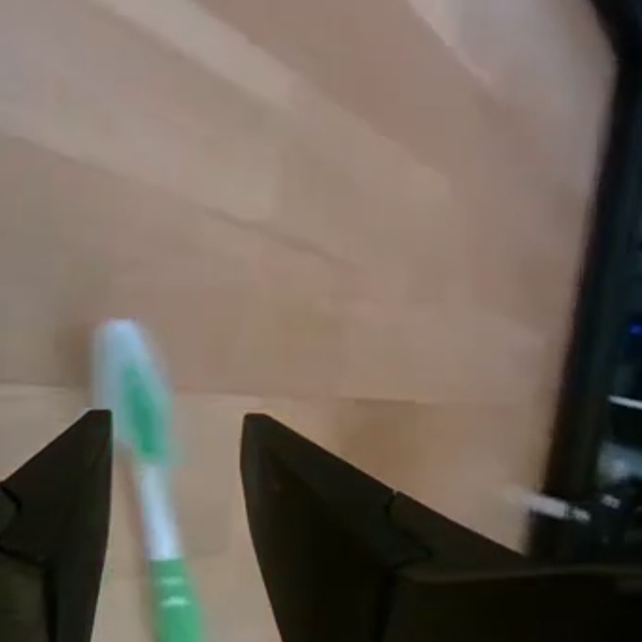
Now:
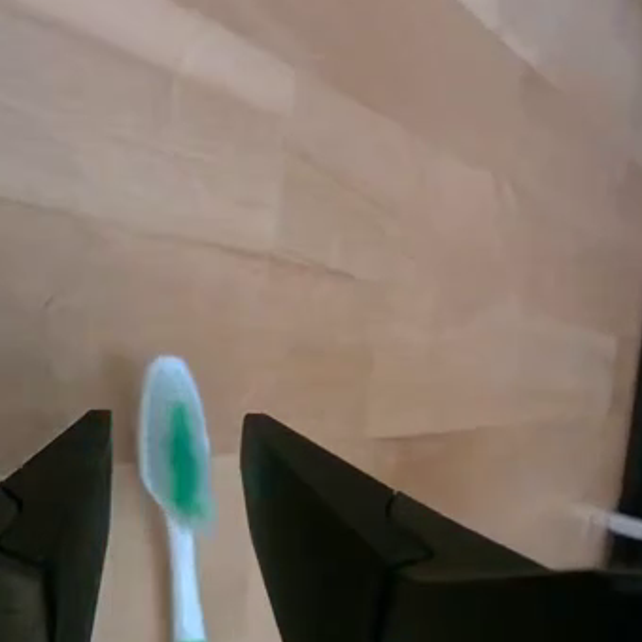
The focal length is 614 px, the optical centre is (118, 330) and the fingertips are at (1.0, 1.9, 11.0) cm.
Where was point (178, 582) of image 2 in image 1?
[147, 510]
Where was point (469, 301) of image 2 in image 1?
[426, 291]
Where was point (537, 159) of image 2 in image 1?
[487, 171]
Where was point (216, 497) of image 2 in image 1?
[177, 440]
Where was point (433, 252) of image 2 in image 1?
[399, 244]
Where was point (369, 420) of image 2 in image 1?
[337, 383]
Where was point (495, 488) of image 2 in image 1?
[438, 458]
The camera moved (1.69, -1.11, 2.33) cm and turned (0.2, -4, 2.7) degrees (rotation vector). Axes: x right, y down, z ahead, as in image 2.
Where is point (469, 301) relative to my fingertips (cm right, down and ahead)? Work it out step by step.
In image 1: (426, 291)
Lens distortion: small
With the camera's turn undone = (426, 291) rotated by (-0.2, 4, -2.7) degrees = (479, 276)
Disparity in y = 276 − 301 = -25 px
Pixels from centre = 276 − 330 = -54 px
Depth = (focal length × move down − pixels from centre × move ahead) / disparity = (614 × (-1.11) − (-54) × 2.33) / (-25) = (-681.54 − (-125.82)) / (-25) = -555.72 / (-25) = 22.2 cm
Right of the camera = (x − centre x) × depth / focal length = (469 − 118) × 22.2 / 614 = 12.7 cm
Down from the camera = (y − centre y) × depth / focal length = (301 − 330) × 22.2 / 614 = -1.0 cm
Offset = (right, down, depth) − fingertips = (12.7, -1.0, 22.2) − (1.0, 1.9, 11.0) = (11.7, -2.9, 11.2) cm
Is that point where the fingertips would close? no
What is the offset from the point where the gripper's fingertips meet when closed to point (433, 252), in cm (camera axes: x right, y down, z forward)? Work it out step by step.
In image 1: (399, 244)
Lens distortion: small
With the camera's turn undone = (399, 244) rotated by (-0.2, 4, -2.7) degrees = (448, 229)
Disparity in y = 229 − 252 = -23 px
Pixels from centre = 229 − 330 = -101 px
Depth = (focal length × move down − pixels from centre × move ahead) / disparity = (614 × (-1.11) − (-101) × 2.33) / (-23) = (-681.54 − (-235.33)) / (-23) = -446.21 / (-23) = 19.4 cm
Right of the camera = (x − centre x) × depth / focal length = (433 − 118) × 19.4 / 614 = 10.0 cm
Down from the camera = (y − centre y) × depth / focal length = (252 − 330) × 19.4 / 614 = -2.5 cm
Offset = (right, down, depth) − fingertips = (10.0, -2.5, 19.4) − (1.0, 1.9, 11.0) = (9.0, -4.4, 8.4) cm
Is that point where the fingertips would close? no
